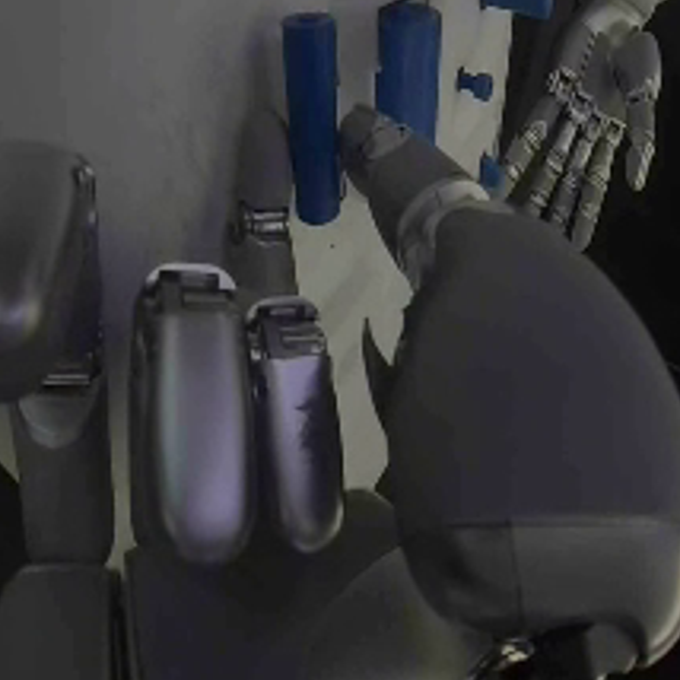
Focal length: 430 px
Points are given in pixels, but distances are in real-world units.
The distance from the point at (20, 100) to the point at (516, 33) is 381 mm.
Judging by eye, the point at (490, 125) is 327 mm from the camera.
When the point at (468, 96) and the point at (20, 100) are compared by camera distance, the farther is the point at (468, 96).
